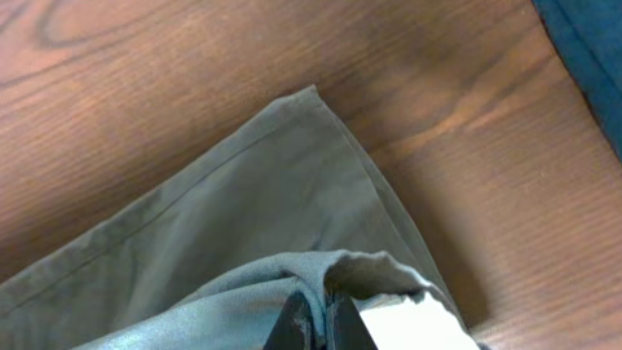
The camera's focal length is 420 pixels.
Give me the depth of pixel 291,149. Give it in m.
0.327
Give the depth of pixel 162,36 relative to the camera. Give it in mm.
358
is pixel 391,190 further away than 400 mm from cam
No.
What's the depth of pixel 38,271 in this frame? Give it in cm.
36.5
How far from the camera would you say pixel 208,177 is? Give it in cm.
33.9
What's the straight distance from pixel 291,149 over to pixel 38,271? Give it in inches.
9.8
